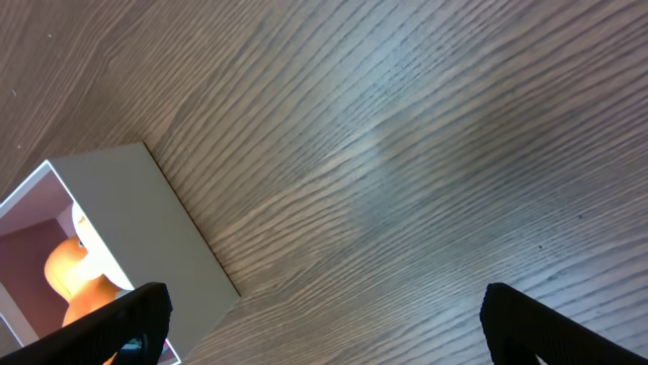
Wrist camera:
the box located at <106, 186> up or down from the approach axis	down
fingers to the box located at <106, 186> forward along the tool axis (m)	0.174
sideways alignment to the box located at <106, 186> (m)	left 0.181
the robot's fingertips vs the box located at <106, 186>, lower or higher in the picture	lower
